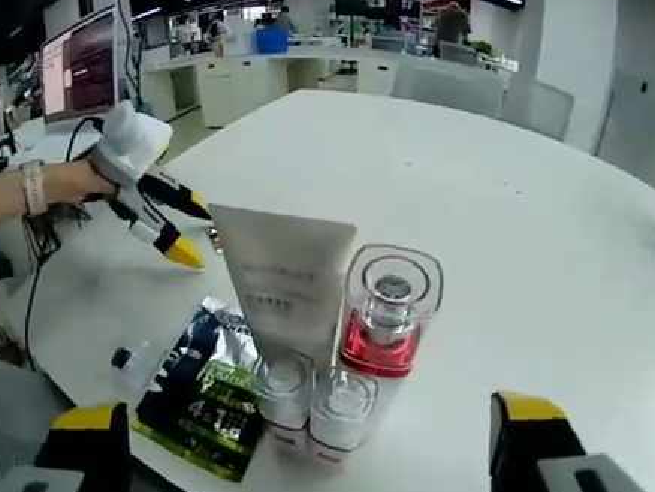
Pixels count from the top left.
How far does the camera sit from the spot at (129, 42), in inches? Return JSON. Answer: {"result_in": 15.7}
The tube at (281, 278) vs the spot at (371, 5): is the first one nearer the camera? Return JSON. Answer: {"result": true}
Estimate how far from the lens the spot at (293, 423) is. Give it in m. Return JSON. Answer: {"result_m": 0.144}
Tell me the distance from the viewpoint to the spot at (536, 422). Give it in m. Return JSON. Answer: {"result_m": 0.069}
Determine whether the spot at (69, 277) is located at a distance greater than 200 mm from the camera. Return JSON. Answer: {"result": true}
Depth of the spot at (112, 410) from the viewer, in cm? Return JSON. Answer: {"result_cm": 7.6}
